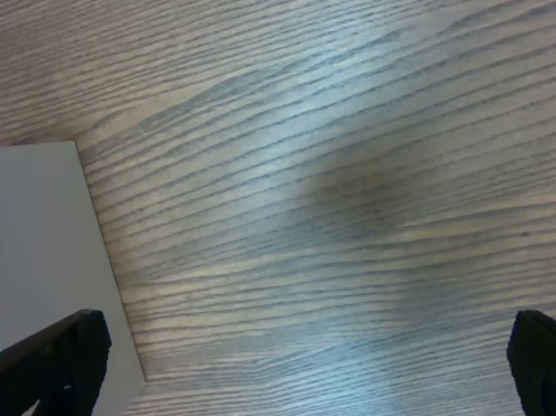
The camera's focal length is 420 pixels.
forward gap from fingertips along the gripper's pointing direction to the box located at (9, 190): 12.9 cm.
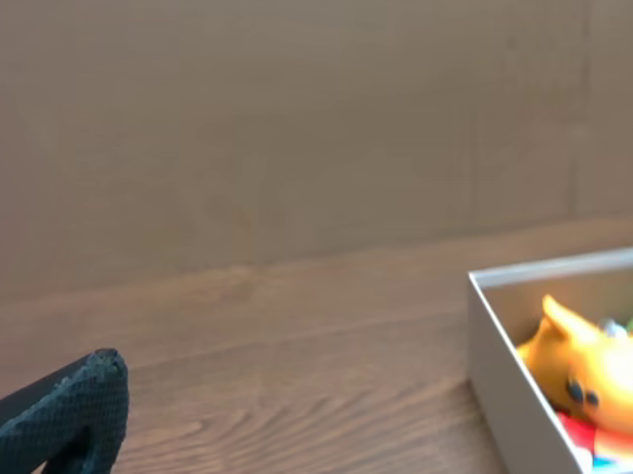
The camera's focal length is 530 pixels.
forward gap from fingertips along the gripper's pointing direction to the box located at (607, 283): 28.4 cm.
